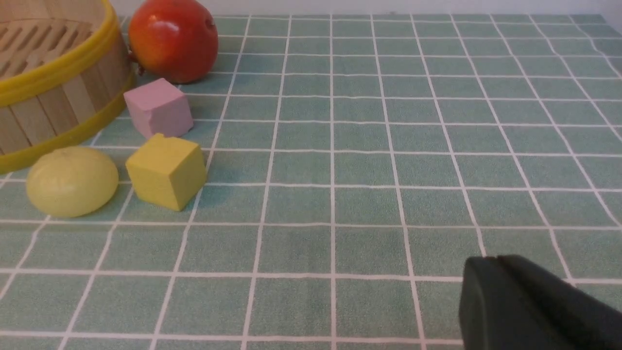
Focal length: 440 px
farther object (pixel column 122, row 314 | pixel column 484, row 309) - Pixel column 122, row 314
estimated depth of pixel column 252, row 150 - 35 cm
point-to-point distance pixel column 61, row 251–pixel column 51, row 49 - 23 cm
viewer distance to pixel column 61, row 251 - 28 cm
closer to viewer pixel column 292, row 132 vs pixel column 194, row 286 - Pixel column 194, row 286
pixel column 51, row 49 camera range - 41 cm
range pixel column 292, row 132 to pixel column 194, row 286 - 16 cm
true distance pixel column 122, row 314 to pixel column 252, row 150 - 15 cm
